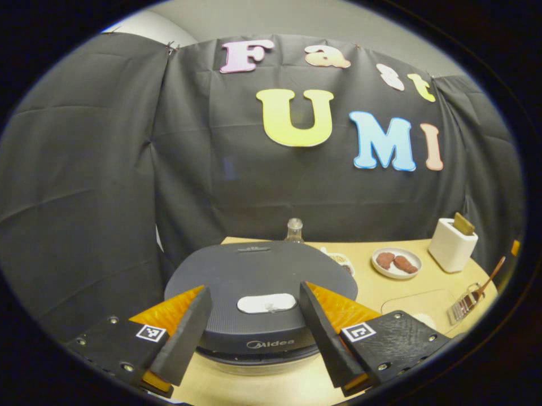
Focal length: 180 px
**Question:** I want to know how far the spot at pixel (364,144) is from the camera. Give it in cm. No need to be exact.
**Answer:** 70 cm

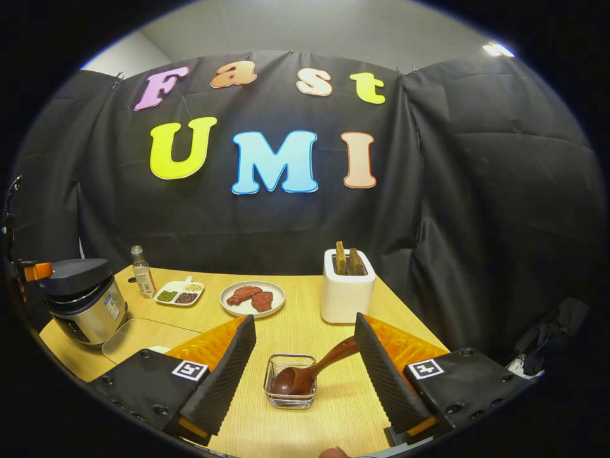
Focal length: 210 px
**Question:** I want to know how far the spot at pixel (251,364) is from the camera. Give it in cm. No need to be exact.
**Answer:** 34 cm

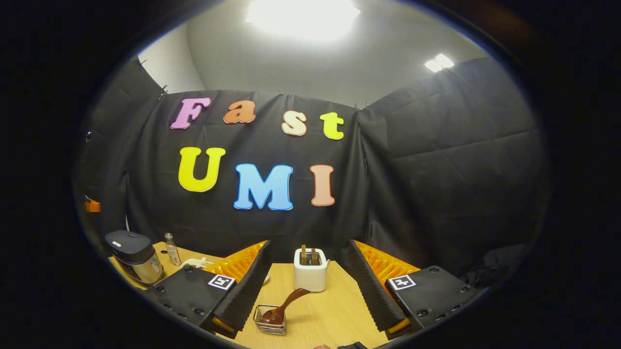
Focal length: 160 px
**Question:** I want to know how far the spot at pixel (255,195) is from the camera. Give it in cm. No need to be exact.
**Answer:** 92 cm

